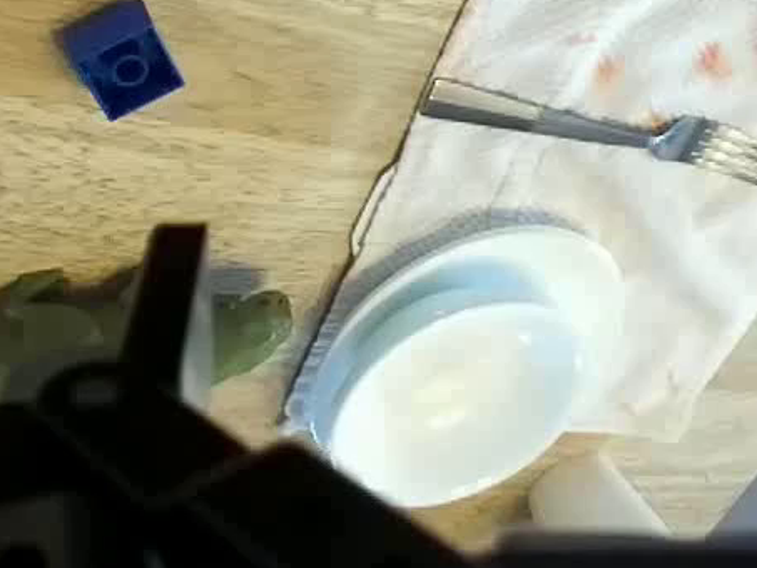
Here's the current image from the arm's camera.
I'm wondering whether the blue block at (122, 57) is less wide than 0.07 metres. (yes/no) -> Yes
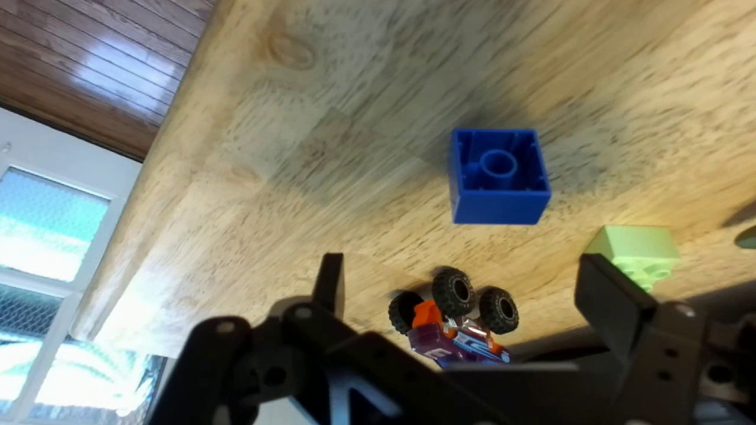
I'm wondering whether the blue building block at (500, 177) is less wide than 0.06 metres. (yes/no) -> Yes
